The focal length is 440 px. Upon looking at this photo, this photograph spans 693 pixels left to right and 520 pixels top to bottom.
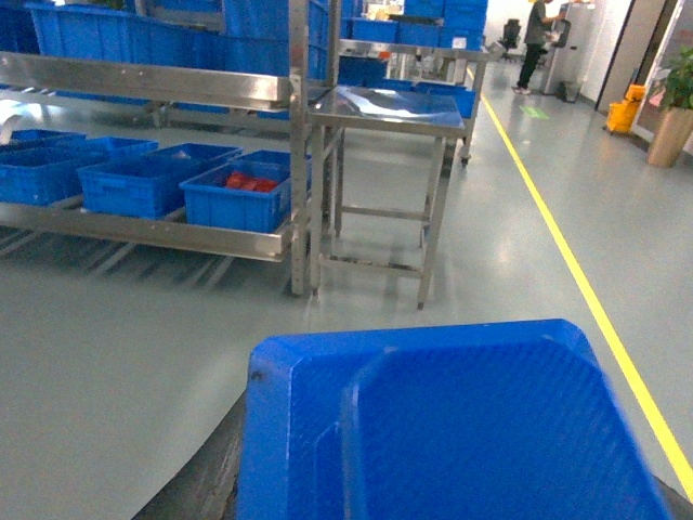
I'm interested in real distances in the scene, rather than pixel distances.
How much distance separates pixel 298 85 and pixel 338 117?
0.170 m

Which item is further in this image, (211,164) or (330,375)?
(211,164)

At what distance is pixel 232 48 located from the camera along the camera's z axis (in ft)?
5.785

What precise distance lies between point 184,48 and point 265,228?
30.85 inches

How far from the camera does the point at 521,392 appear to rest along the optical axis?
0.067m

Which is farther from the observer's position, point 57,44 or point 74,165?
point 74,165

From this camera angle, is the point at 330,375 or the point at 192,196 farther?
the point at 192,196

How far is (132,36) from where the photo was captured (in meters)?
1.398

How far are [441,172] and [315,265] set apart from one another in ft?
2.126

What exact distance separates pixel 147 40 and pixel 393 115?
2.864 feet

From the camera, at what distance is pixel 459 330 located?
0.073m

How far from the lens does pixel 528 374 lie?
67mm

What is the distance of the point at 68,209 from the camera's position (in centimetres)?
168.4

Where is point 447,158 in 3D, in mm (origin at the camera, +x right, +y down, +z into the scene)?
(320, -397, 1536)

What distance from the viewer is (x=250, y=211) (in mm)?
1612

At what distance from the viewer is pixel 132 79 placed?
4.539ft

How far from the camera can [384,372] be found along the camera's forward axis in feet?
0.215

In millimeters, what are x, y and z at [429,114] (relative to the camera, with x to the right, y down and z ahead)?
(271, -585, 1624)

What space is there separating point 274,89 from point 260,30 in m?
0.541

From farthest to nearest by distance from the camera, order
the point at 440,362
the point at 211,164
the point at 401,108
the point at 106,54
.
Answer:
the point at 211,164 > the point at 401,108 > the point at 106,54 > the point at 440,362

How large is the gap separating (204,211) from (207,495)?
168.4cm

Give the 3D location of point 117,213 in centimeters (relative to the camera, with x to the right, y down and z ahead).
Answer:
(-93.5, -22.6, 170.6)

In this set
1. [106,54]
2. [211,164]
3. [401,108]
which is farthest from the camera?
[211,164]
